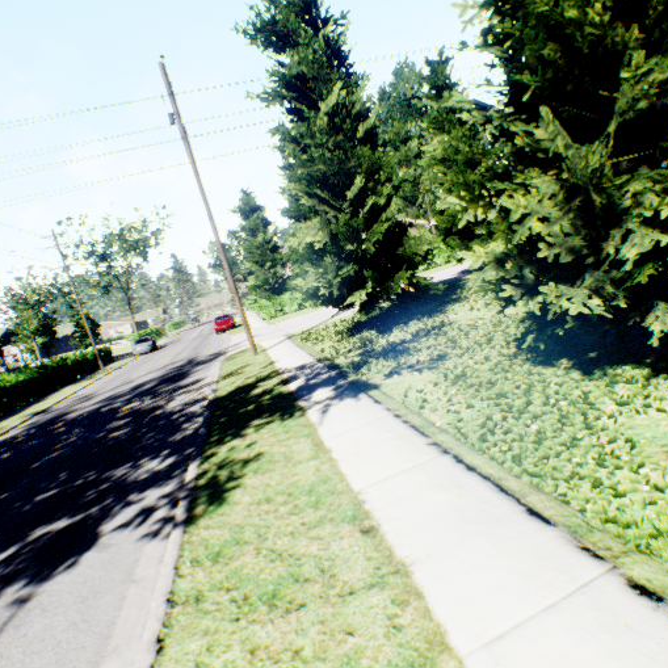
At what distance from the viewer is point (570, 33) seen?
4431 mm

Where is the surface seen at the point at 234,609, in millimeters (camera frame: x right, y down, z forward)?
(-794, 2204, 3542)

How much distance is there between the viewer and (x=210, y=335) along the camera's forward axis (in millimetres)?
41763

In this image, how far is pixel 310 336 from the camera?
735 inches

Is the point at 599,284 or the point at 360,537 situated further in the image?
the point at 599,284

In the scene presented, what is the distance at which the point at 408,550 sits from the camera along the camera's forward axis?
355 centimetres

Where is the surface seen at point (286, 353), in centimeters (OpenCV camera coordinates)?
(-171, 67, 1560)

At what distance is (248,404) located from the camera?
9879 millimetres

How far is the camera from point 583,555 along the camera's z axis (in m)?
2.94

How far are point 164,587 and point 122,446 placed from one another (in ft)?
22.4

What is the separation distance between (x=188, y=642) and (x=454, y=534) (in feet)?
7.28

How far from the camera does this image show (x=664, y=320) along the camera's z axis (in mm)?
4440

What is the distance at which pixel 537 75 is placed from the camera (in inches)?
201

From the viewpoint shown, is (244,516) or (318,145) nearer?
(244,516)

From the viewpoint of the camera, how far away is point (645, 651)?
2.24 meters

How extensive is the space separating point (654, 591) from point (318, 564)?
242 cm

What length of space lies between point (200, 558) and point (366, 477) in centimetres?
191

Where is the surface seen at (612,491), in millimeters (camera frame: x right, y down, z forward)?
(2316, 1296, 3478)

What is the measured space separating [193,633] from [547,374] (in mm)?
5479

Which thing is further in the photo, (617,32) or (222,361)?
(222,361)

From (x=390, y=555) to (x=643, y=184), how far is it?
15.1 feet

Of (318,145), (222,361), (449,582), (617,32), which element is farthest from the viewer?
(222,361)

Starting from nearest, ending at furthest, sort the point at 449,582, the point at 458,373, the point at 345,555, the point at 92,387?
the point at 449,582, the point at 345,555, the point at 458,373, the point at 92,387
